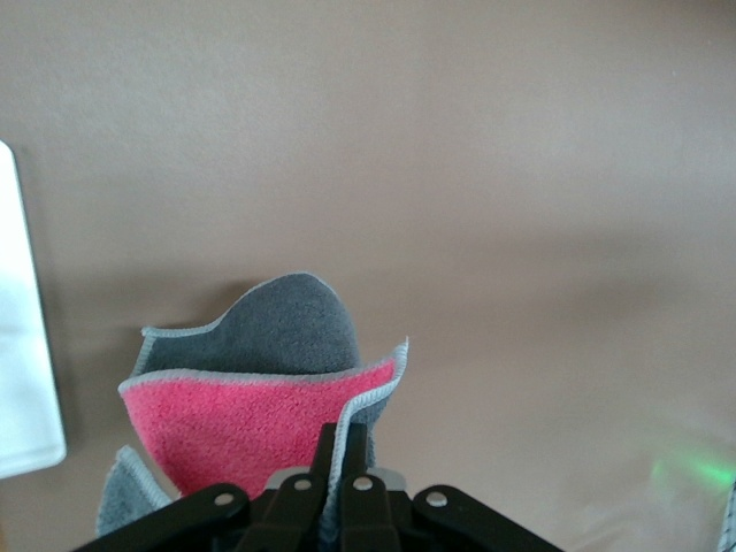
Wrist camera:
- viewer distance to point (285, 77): 14.6 in
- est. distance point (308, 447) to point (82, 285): 9.9 in
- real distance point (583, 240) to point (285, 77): 16.5 in
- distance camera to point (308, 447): 7.1 in
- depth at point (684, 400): 30.4 in
